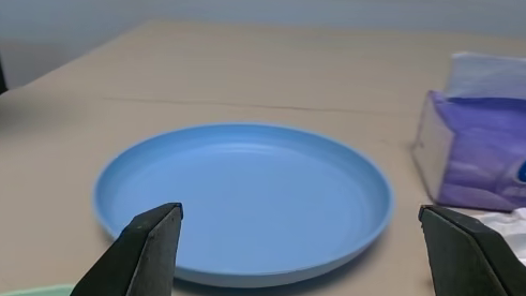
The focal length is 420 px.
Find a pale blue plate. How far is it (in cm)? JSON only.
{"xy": [284, 203], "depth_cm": 29.0}
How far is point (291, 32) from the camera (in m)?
0.951
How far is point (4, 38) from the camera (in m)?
1.508
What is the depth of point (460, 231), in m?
0.098
